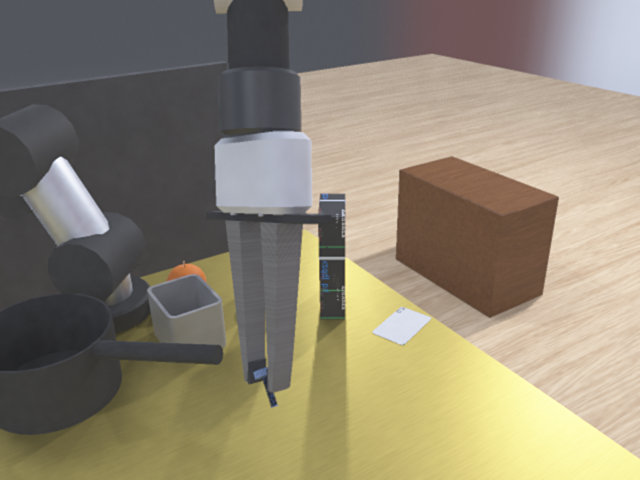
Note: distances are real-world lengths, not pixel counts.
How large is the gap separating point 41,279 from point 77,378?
0.684 m

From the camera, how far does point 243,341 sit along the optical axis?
0.448 meters

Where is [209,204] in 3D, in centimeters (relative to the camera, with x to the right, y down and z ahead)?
(-26.7, -8.6, 147.8)

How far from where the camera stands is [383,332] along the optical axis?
90.3 cm

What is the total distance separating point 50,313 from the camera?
84.4cm

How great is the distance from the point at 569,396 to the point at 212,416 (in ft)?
4.508

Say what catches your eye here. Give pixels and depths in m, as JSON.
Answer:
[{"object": "pot", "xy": [77, 376], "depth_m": 0.722}, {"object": "bin", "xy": [184, 301], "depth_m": 0.926}]

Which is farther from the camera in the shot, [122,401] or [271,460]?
[122,401]

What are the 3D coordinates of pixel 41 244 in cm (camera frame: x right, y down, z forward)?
(-59.0, 1.0, 129.6)

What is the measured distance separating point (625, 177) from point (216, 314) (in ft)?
10.253

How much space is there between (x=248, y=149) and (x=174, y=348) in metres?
0.352

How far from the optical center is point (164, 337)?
0.863 m

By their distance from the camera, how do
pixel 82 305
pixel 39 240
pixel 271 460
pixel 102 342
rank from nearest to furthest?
1. pixel 271 460
2. pixel 102 342
3. pixel 82 305
4. pixel 39 240

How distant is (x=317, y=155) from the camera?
3.783 meters

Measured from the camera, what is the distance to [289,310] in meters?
0.422

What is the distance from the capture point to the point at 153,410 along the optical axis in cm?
76.5

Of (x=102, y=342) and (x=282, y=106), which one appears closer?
(x=282, y=106)

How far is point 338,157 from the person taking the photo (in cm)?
374.2
